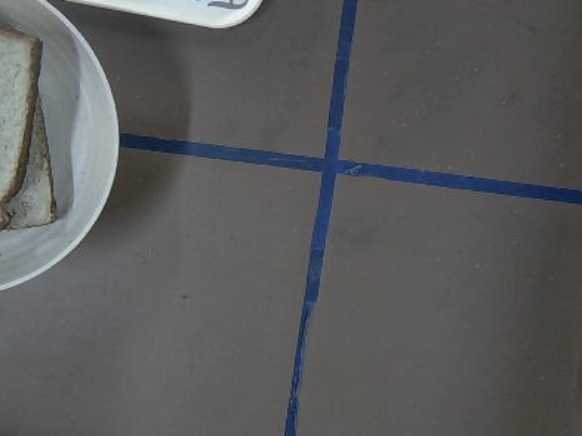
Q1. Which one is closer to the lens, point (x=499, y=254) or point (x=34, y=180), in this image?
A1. Point (x=34, y=180)

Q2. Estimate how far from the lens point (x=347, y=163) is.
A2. 495 mm

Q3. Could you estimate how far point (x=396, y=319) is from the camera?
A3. 512 mm

